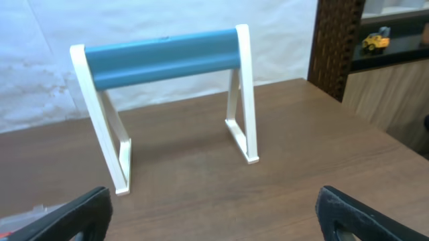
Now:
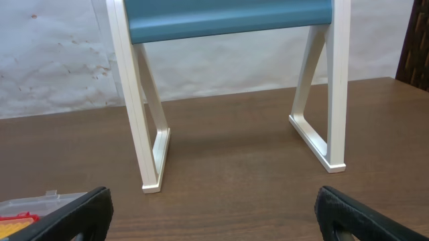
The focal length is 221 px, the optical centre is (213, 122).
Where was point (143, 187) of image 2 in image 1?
[116, 192]
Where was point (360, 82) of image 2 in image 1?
[281, 83]
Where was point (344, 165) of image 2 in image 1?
[258, 158]
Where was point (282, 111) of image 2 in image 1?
[220, 114]
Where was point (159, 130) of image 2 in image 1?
[122, 142]
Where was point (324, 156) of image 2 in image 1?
[245, 152]
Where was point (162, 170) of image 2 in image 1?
[129, 176]
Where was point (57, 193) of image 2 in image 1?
[43, 206]
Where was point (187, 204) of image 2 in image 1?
[151, 199]
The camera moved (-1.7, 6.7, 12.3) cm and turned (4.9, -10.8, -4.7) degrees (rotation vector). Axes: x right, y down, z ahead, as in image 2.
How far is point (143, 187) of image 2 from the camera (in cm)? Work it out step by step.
In image 1: (116, 192)
Lens distortion: small
With the camera's turn undone = (116, 192) rotated by (-4.9, 10.8, 4.7) degrees = (155, 202)
Disparity in y = 202 - 187 = 15 px
Pixels from centre = 202 - 122 = 80 px
Depth = (focal length * move down - pixels from centre * move ahead) / disparity = (221 * 6.7 - 80 * 12.3) / 15 = (1480.7 - 984) / 15 = 496.7 / 15 = 33.1 cm
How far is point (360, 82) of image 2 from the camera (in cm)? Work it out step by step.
In image 1: (281, 83)
Lens distortion: small
With the camera's turn undone = (281, 83) rotated by (-4.9, 10.8, 4.7) degrees = (331, 108)
Disparity in x = 331 - 360 = -29 px
Pixels from centre = 331 - 213 = 118 px
Depth = (focal length * move right - pixels from centre * move ahead) / disparity = (221 * (-1.7) - 118 * 12.3) / (-29) = (-375.7 - 1451.4) / (-29) = -1827.1 / (-29) = 63.0 cm
